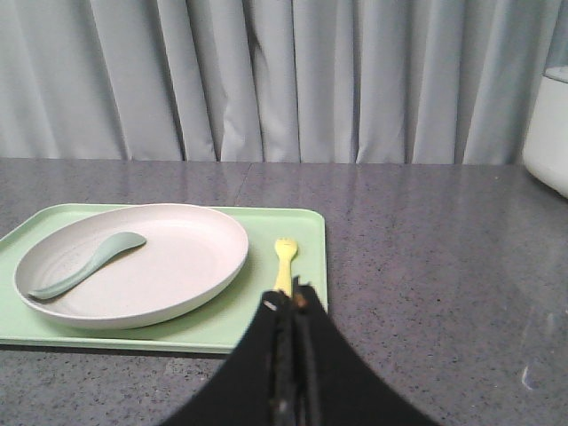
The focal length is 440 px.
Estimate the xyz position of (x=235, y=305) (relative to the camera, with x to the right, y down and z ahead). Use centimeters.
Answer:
(-4.3, 9.7, 41.3)

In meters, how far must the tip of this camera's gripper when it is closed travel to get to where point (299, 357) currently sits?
0.03

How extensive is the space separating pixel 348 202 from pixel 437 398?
0.35m

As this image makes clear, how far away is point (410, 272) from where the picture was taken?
1.534 ft

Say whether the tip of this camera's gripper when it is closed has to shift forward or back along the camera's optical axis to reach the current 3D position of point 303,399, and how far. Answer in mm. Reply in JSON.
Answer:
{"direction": "back", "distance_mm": 42}

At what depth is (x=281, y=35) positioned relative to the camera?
28.94 inches

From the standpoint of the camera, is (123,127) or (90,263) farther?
(123,127)

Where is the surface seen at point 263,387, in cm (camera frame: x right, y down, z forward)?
(-0.3, 3.0, 7.0)

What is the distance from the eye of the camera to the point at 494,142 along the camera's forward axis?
0.78m

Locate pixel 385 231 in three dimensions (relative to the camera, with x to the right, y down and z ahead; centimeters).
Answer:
(13.2, 3.6, 55.4)

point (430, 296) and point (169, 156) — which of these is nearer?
point (430, 296)

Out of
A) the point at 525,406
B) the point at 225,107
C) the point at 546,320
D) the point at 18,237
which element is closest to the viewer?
the point at 525,406

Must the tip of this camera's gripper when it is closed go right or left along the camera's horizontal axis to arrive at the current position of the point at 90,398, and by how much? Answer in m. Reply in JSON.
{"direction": "left", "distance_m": 0.140}

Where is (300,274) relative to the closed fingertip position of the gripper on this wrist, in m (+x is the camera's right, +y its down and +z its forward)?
(0.017, 0.044, 0.343)

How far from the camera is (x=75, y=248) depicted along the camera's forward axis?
1.620 ft

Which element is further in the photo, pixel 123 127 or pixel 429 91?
pixel 123 127

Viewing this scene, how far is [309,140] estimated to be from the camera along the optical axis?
81.0cm

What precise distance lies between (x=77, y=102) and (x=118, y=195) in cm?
25.4

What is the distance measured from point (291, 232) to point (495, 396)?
0.29 metres

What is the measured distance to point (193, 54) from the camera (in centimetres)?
76.2

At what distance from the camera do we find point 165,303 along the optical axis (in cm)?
41.3

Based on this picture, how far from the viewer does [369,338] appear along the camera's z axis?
37.4cm

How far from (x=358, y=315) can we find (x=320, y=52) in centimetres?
49.7

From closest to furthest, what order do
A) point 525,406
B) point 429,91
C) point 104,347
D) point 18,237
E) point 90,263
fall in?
point 525,406 < point 104,347 < point 90,263 < point 18,237 < point 429,91

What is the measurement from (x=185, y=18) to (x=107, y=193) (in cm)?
31.8

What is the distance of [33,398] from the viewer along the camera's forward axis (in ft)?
1.05

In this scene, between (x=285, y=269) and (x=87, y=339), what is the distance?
0.654 feet
